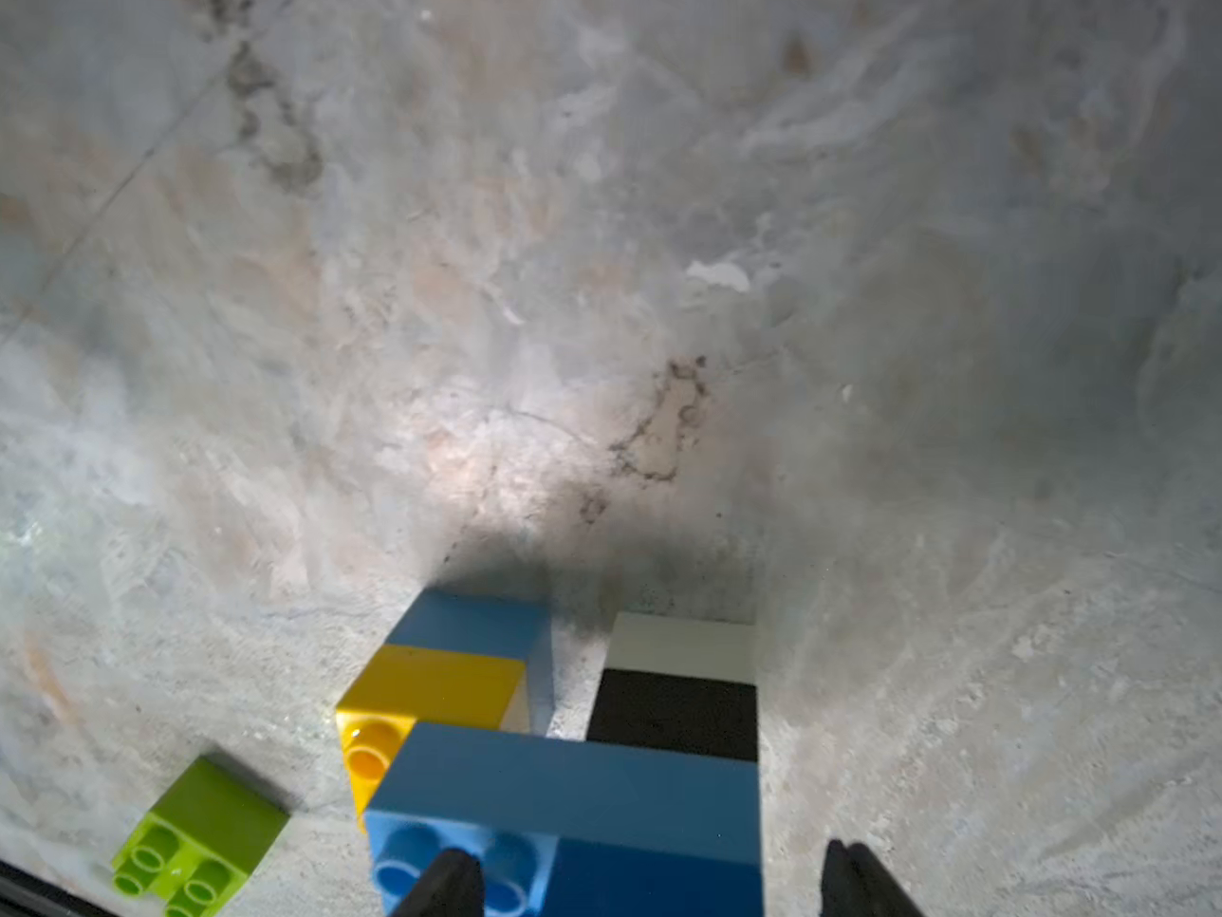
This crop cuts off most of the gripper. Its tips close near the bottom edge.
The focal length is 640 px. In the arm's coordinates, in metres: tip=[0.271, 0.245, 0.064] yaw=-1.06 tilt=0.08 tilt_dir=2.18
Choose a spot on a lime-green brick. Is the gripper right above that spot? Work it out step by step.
Lime-green brick: pixel (210, 830)
Spot straight below the gripper: (658, 725)
Gap right in the picture ≈ -0.129 m
Gap up in the picture ≈ -0.071 m
Picture right, in the arm's axes = (cos(yaw), sin(yaw)) = (cos(-1.06), sin(-1.06)) = (0.489, -0.872)
Picture up, in the arm's axes = (-sin(yaw), cos(yaw)) = (0.872, 0.489)
Move = gap right × picture right + gap up × picture up = -0.129 × (0.489, -0.872) + (-0.071) × (0.872, 0.489) = (-0.125, 0.078) m
Goal = tip + move = (0.271, 0.245) + (-0.125, 0.078) = (0.146, 0.323) m
Distance to move = √((-0.125)² + 0.078²) = 0.147 m
Lined up (within 0.02 m)? 0.147 ≥ 0.02, so no
